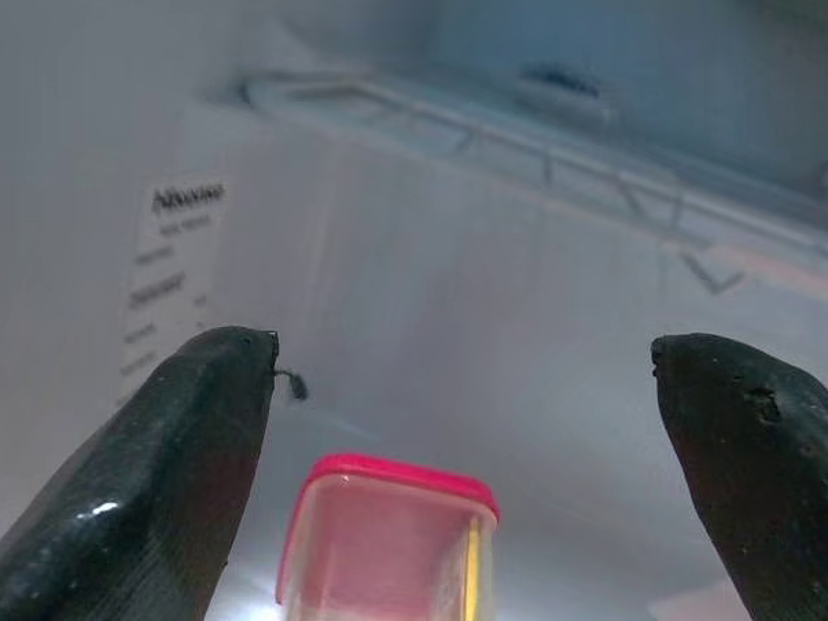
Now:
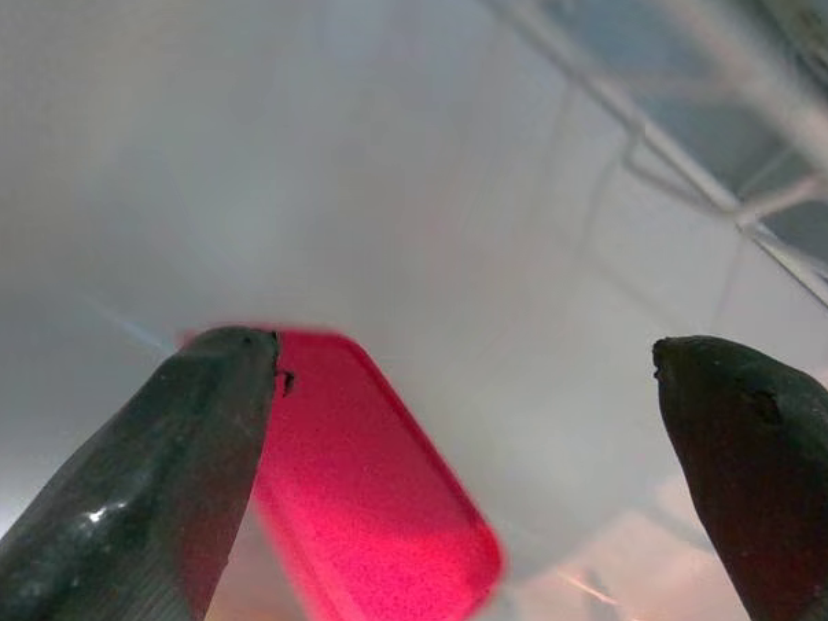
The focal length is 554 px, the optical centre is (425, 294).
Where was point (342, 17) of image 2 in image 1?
[449, 206]
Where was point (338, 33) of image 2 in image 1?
[450, 216]
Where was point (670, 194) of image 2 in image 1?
[740, 246]
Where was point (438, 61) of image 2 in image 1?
[521, 211]
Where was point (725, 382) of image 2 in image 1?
on the gripper
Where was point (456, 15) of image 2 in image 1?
[525, 177]
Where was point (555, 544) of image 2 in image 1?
hidden
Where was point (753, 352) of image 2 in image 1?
on the gripper
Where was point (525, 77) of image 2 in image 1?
[588, 200]
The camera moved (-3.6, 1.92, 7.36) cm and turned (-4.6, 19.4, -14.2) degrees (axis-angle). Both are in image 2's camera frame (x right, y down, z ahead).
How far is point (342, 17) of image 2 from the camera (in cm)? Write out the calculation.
Same point in image 1: (449, 206)
Lens distortion: small
Without the rotation = (449, 206) rotated by (4.6, -19.4, 14.2) degrees = (286, 141)
Disparity in y = 141 - 17 = 124 px
Pixels from centre = 141 - 294 = -153 px
Depth = (focal length · move down - pixels from centre · move ahead) / disparity = (554 · 1.92 - (-153) · 7.36) / 124 = (1063.68 - (-1126.08)) / 124 = 2189.76 / 124 = 17.7 cm
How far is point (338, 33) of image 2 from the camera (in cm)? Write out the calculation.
Same point in image 1: (450, 216)
Lens distortion: small
Without the rotation = (450, 216) rotated by (4.6, -19.4, 14.2) degrees = (284, 151)
Disparity in y = 151 - 33 = 118 px
Pixels from centre = 151 - 294 = -143 px
Depth = (focal length · move down - pixels from centre · move ahead) / disparity = (554 · 1.92 - (-143) · 7.36) / 118 = (1063.68 - (-1052.48)) / 118 = 2116.16 / 118 = 17.9 cm
